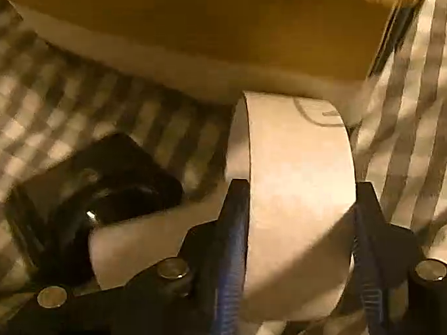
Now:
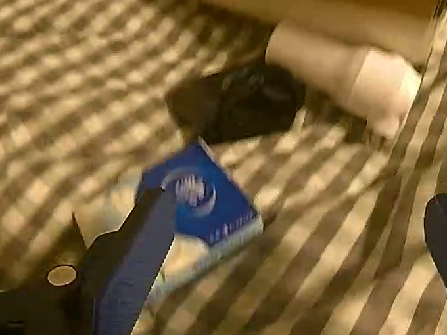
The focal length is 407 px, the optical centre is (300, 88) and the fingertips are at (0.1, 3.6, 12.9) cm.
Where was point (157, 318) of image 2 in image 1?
out of view
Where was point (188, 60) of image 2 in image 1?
[35, 136]
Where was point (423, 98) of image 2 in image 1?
[359, 171]
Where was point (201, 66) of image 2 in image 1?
[50, 145]
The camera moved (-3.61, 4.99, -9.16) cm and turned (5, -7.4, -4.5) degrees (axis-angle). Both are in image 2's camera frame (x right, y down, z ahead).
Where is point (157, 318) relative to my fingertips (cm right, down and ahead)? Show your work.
Same point in image 1: out of view, so can't triangulate
Depth ≈ 14.2 cm
Right of the camera ≈ -6.0 cm
Down from the camera ≈ 9.6 cm
From the fingertips = (right, down, depth) − fingertips = (-6.0, 9.6, 14.2) − (0.1, 3.6, 12.9) = (-6.1, 6.0, 1.3) cm
Between the fingers? no
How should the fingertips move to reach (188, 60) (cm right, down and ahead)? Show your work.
Same point in image 1: (35, 136)
Lens distortion: too large to triangulate
Depth ≈ 28.5 cm
Right of the camera ≈ -8.0 cm
Down from the camera ≈ -2.0 cm
From the fingertips = (right, down, depth) − fingertips = (-8.0, -2.0, 28.5) − (0.1, 3.6, 12.9) = (-8.1, -5.6, 15.6) cm
Between the fingers? no
